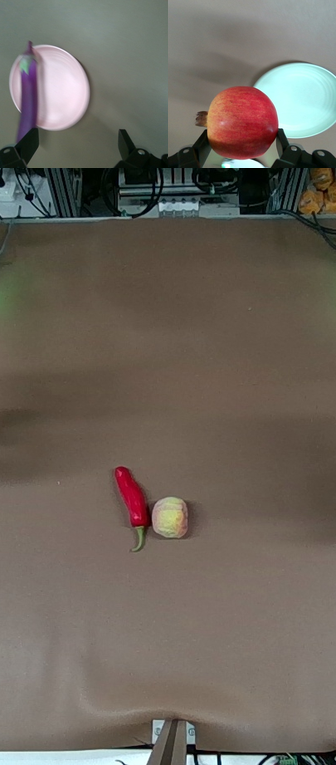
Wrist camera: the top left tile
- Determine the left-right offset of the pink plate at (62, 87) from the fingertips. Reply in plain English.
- The left/right displacement of the pink plate at (62, 87) relative to the tool tip is 0.050 m left.
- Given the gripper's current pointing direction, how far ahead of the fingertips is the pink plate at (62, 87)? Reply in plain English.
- Looking down the gripper's axis, the fingertips are behind the pink plate at (62, 87) by 0.163 m.
